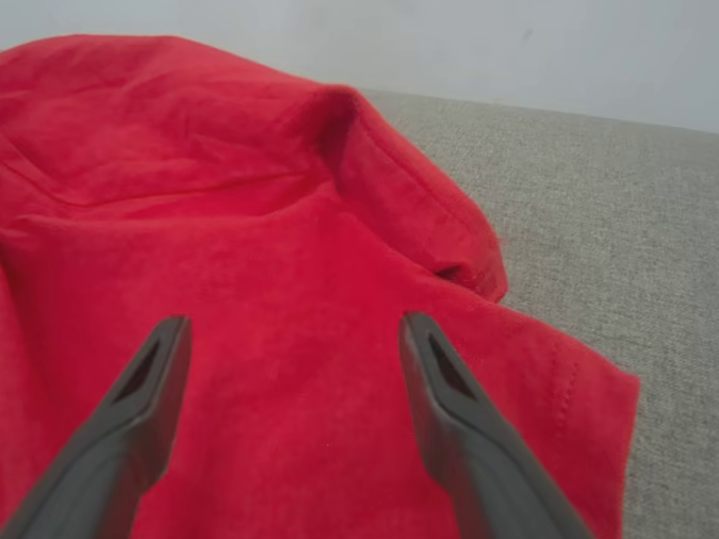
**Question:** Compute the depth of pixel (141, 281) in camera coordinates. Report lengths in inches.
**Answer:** 5.9

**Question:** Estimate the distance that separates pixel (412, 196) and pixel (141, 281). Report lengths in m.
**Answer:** 0.082

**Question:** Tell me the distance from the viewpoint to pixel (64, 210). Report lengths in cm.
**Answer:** 17.4

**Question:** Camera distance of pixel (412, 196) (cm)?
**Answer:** 14.8

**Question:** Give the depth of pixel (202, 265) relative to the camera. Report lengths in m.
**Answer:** 0.153

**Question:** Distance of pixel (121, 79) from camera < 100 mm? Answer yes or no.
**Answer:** no

